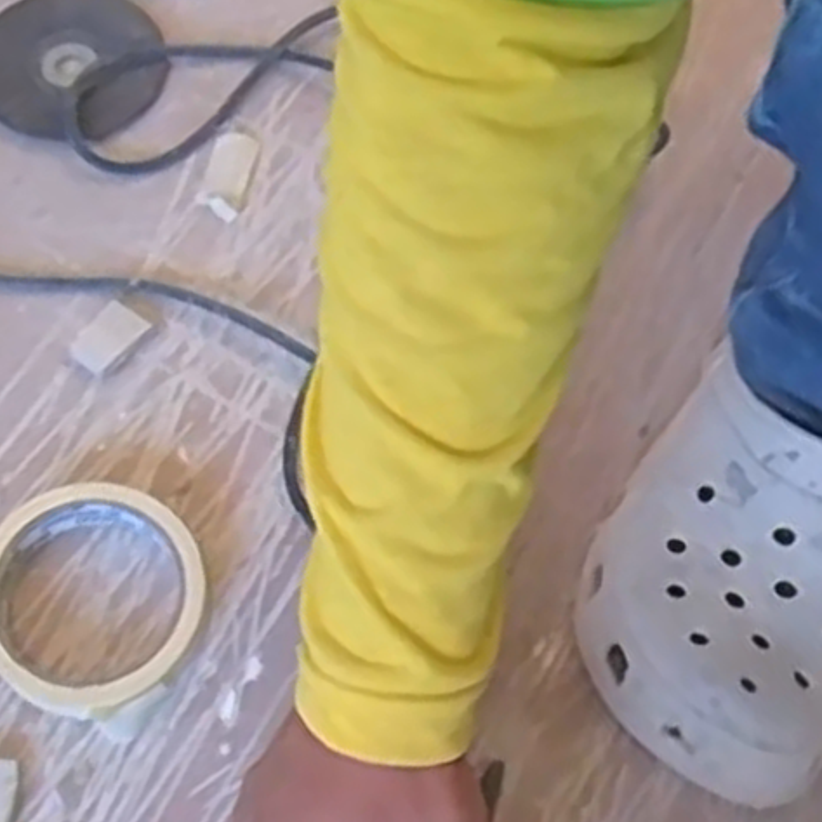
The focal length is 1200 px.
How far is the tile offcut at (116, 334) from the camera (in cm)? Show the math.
Endpoints: (135, 310), (83, 368)
Real size ≈ 3.7 cm
Size in the image = √((135 - 83)² + (368 - 310)²) = 78 px
Depth = focal length · real size / size in the image = 1200 · 3.7 / 78 = 56.9 cm
